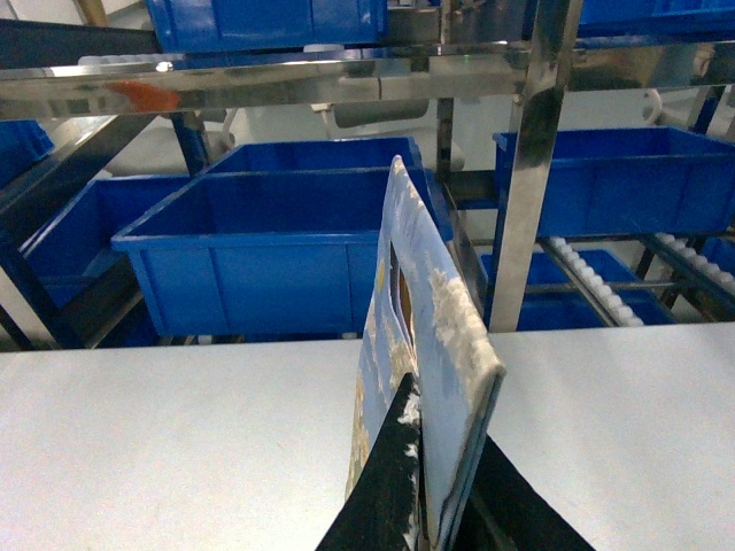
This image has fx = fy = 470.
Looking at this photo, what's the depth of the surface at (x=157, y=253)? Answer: about 656mm
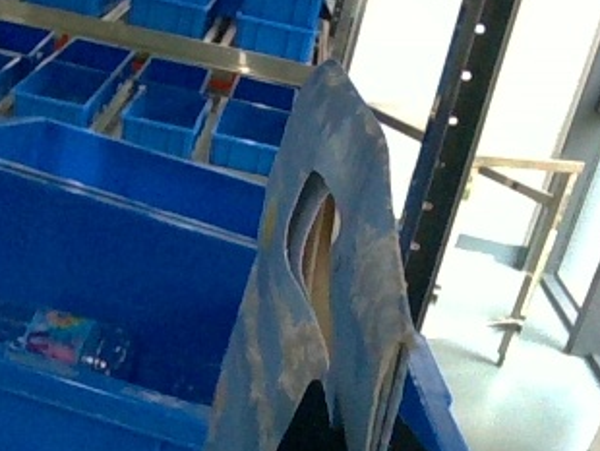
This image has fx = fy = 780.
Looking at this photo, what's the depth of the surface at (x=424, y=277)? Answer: about 876mm
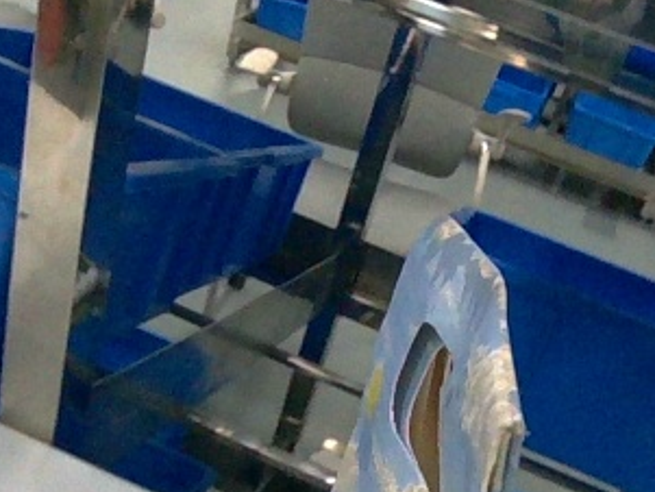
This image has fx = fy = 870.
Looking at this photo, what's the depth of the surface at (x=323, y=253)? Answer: about 1179mm
